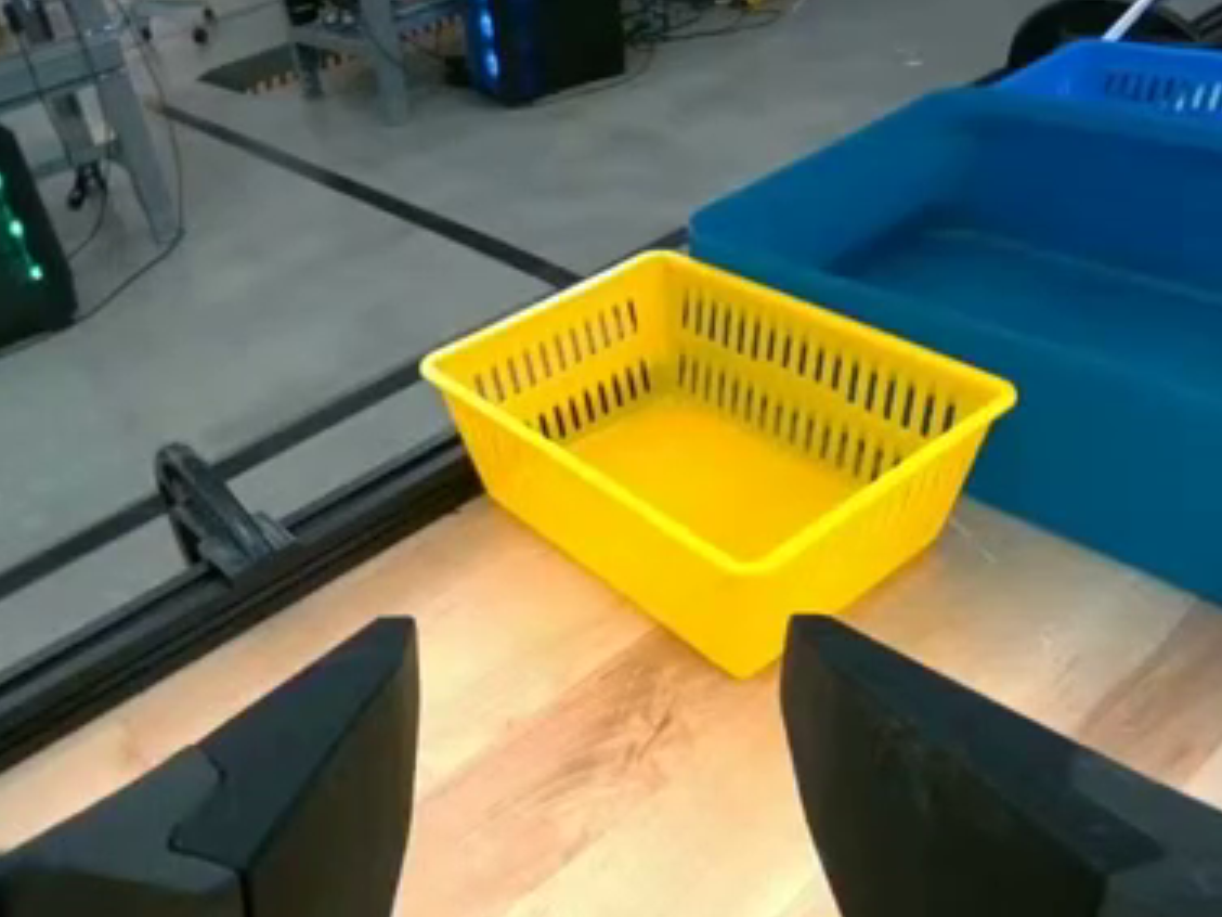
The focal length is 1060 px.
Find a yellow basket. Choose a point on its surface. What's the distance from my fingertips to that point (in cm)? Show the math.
Where the fingertips would meet: pixel (611, 666), depth ≈ 11.0 cm
Yellow basket: pixel (713, 434), depth ≈ 39.0 cm
Ahead = object depth - fingertip depth = 39.0 - 11.0 = 28.0 cm
Right of the fingertips ≈ 6.4 cm
Down from the fingertips ≈ -3.7 cm
Total distance = sqrt(ahead^2 + right^2 + down^2) = sqrt(28.0^2 + 6.4^2 + (-3.7)^2) = 29.0 cm
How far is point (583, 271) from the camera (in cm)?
237.0
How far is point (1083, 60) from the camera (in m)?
0.519
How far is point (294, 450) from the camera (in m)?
1.959
